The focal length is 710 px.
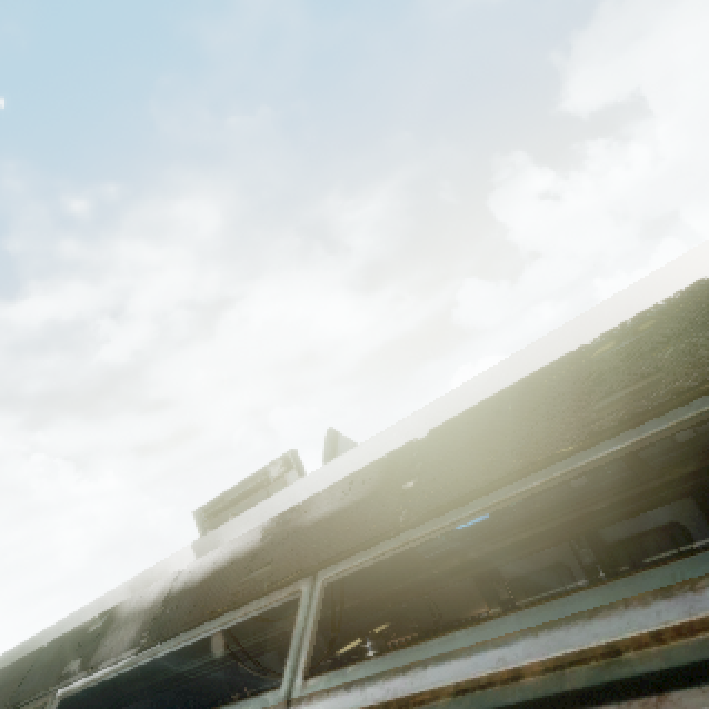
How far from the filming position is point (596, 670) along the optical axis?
255 cm

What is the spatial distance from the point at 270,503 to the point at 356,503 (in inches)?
67.8

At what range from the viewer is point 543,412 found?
4.74m

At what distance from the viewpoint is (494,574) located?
11660 mm

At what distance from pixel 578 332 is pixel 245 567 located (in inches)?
145

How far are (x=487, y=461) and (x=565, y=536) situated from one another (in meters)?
5.71

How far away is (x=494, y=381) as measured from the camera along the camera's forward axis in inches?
222

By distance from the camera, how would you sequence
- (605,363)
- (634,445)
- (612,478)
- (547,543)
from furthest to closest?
(612,478)
(547,543)
(605,363)
(634,445)

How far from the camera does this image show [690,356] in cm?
406

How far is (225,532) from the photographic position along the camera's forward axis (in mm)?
7659

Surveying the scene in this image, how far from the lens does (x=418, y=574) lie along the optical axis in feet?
36.1

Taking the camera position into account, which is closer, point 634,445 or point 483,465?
point 634,445

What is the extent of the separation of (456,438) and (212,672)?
11676 millimetres

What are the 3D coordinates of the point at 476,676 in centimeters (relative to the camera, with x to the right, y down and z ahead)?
(49, 132, 291)

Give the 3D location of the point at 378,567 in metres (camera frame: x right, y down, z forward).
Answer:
(0.35, 3.34, 11.06)

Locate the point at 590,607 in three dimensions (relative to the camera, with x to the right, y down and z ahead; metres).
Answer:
(0.88, 0.96, 2.73)

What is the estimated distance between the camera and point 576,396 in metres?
4.59

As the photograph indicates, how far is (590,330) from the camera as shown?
518 cm

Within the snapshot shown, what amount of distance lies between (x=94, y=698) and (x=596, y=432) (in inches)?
655

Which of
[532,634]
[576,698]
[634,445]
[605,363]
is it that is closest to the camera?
[576,698]

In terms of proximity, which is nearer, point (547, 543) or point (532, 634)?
point (532, 634)

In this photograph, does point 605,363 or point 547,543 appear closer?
point 605,363

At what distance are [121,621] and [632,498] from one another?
6399mm
